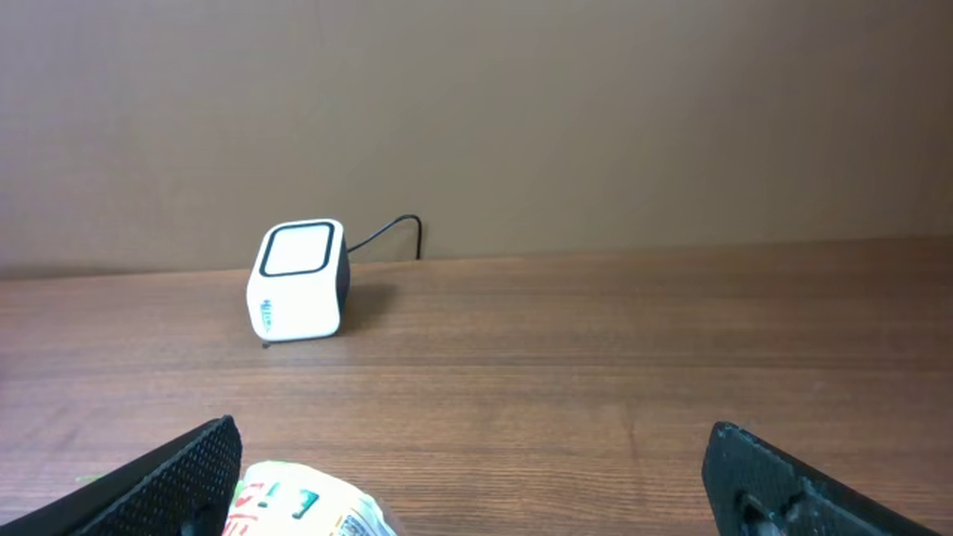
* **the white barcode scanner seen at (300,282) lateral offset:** left by 17.1 centimetres
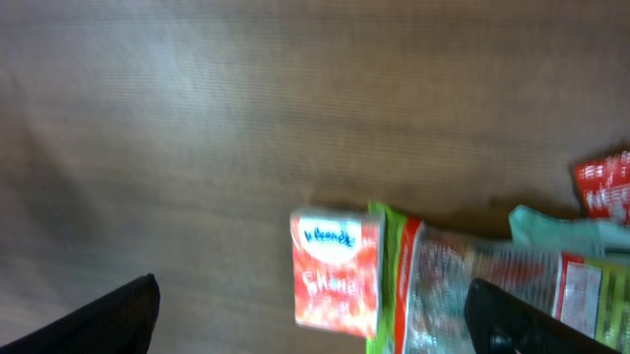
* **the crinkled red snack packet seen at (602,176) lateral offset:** right by 15.4 centimetres
